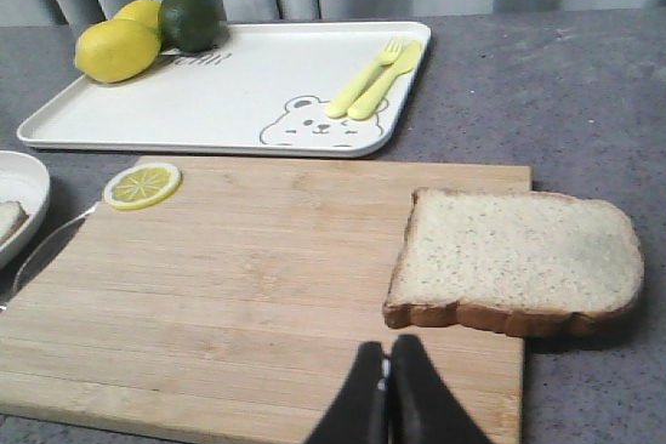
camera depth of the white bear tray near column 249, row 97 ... 23.9 inches
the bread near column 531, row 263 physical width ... 5.3 inches
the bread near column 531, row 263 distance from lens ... 13.3 inches
